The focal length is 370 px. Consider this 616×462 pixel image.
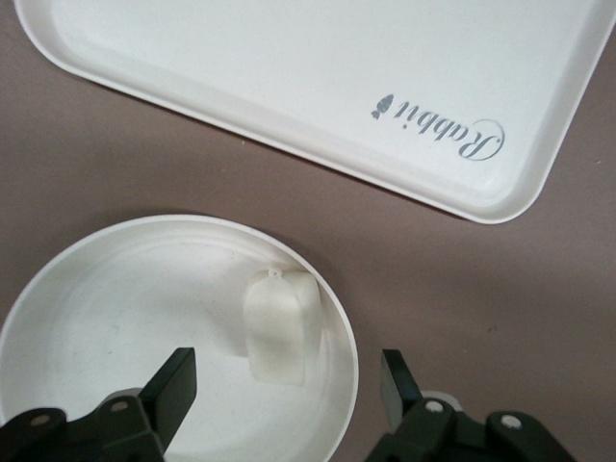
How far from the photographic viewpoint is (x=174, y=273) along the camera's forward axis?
0.216 metres

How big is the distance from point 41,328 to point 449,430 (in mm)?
212

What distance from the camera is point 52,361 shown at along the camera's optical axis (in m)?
0.212

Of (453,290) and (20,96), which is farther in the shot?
(453,290)

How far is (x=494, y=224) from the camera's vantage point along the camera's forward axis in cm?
24.3

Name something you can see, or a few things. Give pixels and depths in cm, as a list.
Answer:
- plate [115,318]: 21.8 cm
- bun [282,325]: 19.6 cm

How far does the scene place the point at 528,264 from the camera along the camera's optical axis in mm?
251

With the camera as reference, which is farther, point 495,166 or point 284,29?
point 495,166

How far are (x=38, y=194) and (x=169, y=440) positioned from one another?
157 mm

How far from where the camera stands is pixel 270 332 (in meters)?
0.198

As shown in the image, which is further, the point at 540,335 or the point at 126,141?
the point at 540,335

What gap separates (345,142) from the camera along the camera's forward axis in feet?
0.714

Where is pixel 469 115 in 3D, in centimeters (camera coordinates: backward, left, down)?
(-22.5, -9.6, -7.2)

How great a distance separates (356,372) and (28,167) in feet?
0.698

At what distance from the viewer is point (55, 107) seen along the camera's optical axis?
19.6cm

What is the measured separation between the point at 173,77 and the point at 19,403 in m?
0.197

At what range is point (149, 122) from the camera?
20.3 centimetres

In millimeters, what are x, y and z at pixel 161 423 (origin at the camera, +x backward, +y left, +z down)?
(-119, 48, 60)
